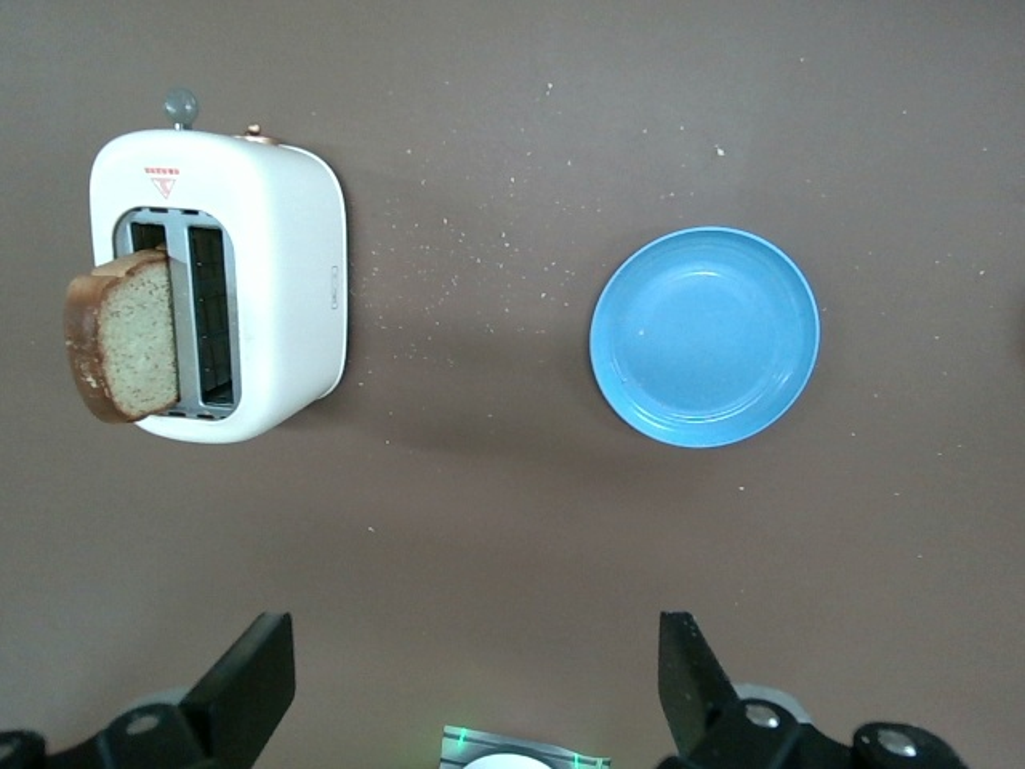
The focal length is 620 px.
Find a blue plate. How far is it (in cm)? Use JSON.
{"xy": [707, 319], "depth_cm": 55.7}
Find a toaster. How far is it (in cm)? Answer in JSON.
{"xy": [244, 212], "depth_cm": 41.3}
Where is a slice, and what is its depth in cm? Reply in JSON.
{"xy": [119, 313], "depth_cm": 38.7}
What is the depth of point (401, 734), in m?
0.730
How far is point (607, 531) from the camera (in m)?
0.633
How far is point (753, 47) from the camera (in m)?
0.502
